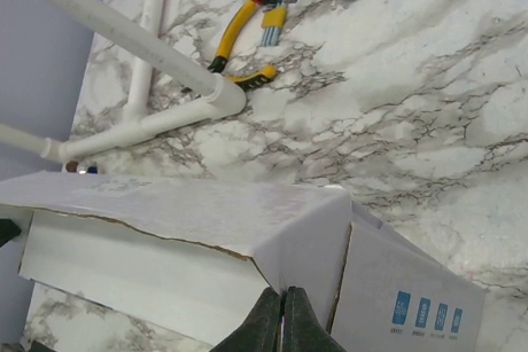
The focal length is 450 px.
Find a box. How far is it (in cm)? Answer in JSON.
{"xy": [180, 256], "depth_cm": 20.7}
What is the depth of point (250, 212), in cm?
16.6
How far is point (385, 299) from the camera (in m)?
0.195
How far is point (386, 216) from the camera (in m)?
0.393
